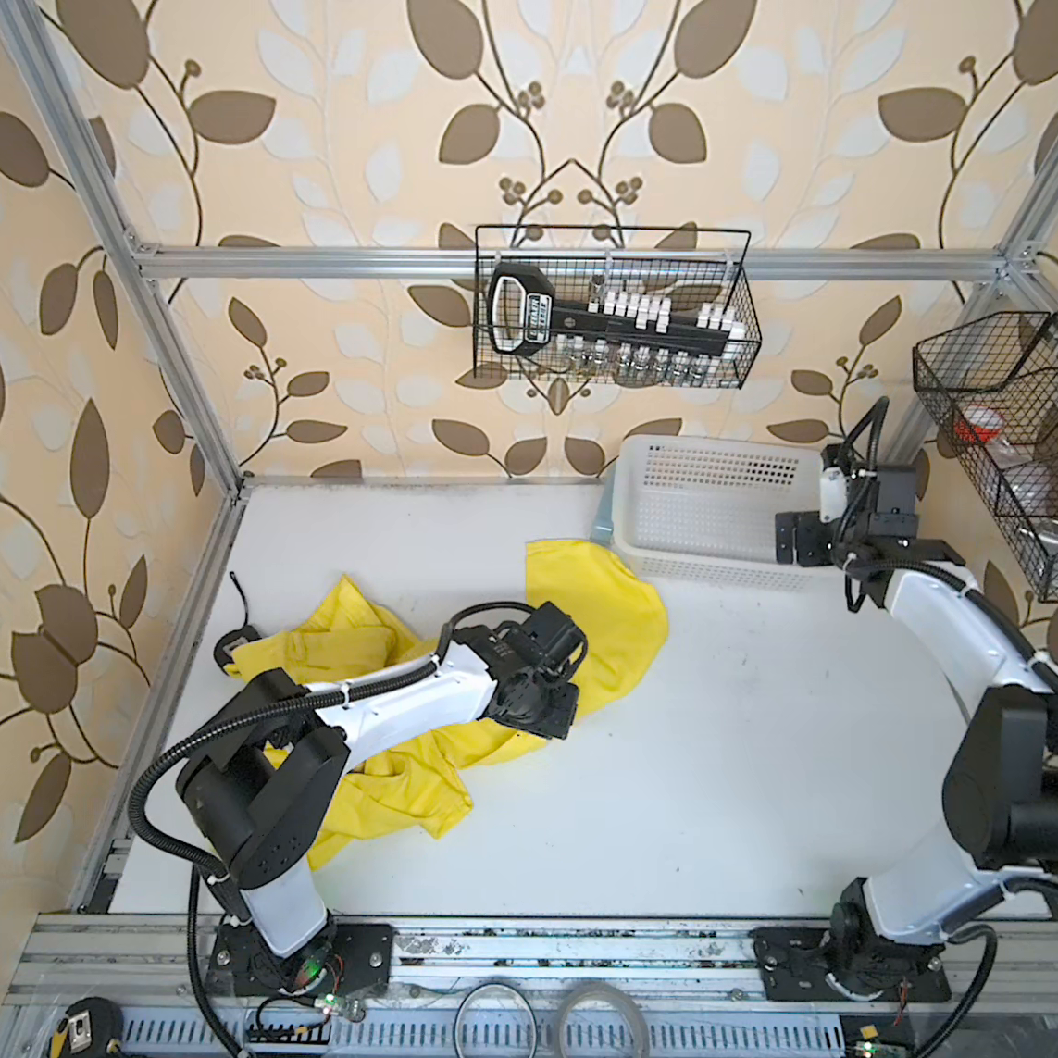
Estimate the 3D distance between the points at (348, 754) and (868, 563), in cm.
51.6
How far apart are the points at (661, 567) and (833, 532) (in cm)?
30.2
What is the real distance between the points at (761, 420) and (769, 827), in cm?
65.6
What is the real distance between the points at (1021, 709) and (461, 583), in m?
0.77
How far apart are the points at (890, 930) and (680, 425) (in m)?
0.79
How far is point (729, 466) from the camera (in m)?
1.17
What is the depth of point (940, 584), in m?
0.60
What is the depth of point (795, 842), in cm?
87.5
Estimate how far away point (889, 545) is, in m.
0.66
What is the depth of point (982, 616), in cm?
55.7
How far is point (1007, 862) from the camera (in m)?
0.48
